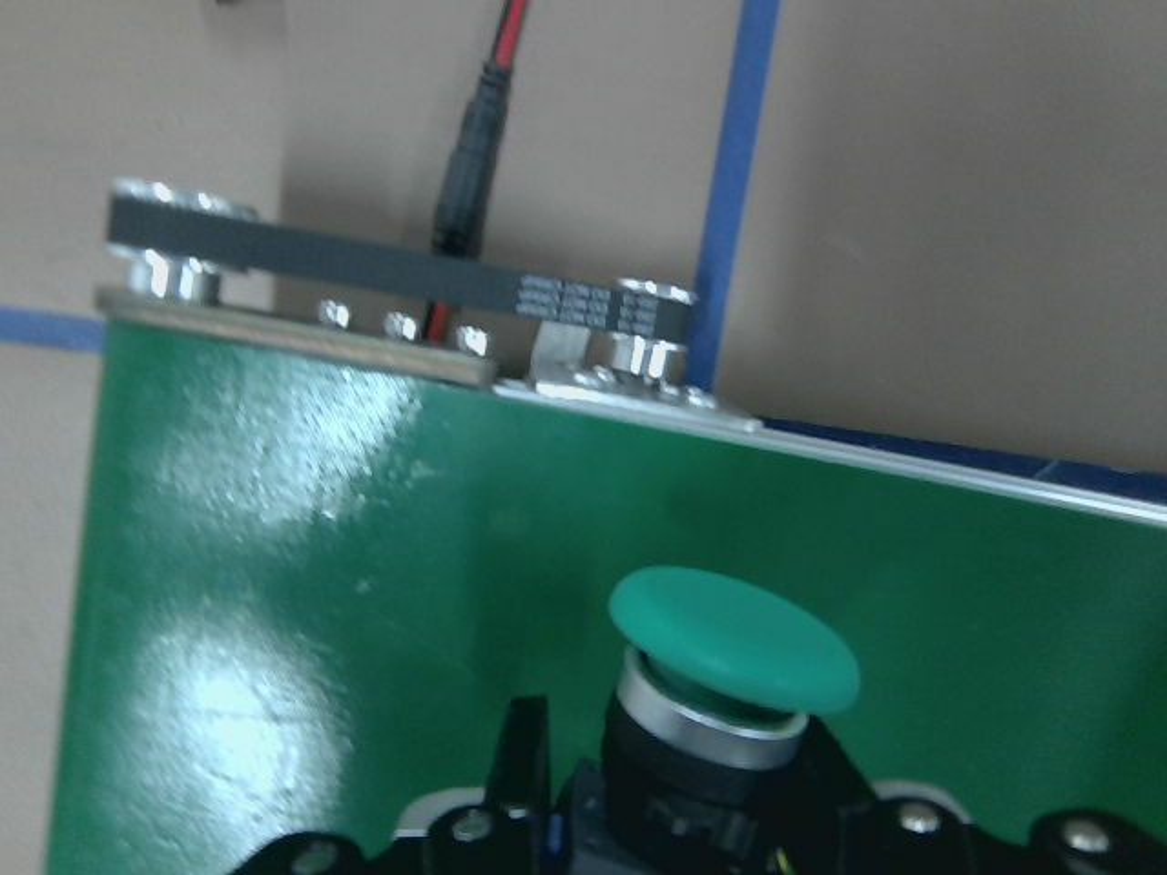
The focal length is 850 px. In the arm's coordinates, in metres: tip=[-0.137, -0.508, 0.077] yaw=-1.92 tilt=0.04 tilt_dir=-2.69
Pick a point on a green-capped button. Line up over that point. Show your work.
Green-capped button: at (712, 627)
Going straight down, the gripper lands at: (654, 744)
Gap right in the image: about 0.007 m
Gap up in the image: about 0.031 m
Image right, in the arm's axes = (cos(yaw), sin(yaw)) = (cos(-1.92), sin(-1.92)) = (-0.342, -0.940)
Image up, in the arm's axes = (-sin(yaw), cos(yaw)) = (0.940, -0.342)
Move = gap right * image right + gap up * image up = 0.007 * (-0.342, -0.940) + 0.031 * (0.940, -0.342) = (0.027, -0.017) m
Goal = tip + move = (-0.137, -0.508) + (0.027, -0.017) = (-0.110, -0.525) m
Distance to move = sqrt(0.027^2 + (-0.017)^2) = 0.032 m
Lined up to begin with (within 0.02 m)? 0.032 >= 0.02, so no
